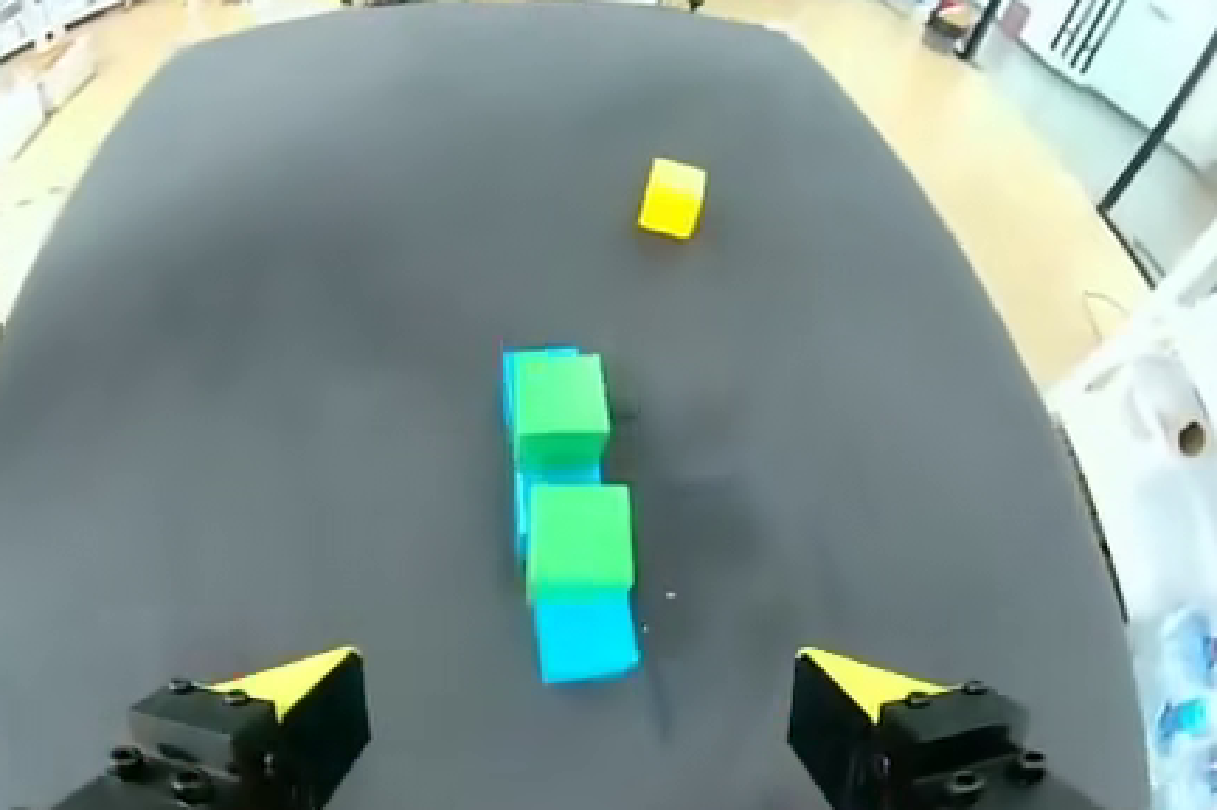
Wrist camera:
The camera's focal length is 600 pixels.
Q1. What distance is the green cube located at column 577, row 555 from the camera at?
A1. 6.6 in.

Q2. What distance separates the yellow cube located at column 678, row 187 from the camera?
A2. 11.7 in.

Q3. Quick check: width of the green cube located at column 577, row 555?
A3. 1.2 in.

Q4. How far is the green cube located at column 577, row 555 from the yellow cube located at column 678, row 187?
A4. 8.7 in.

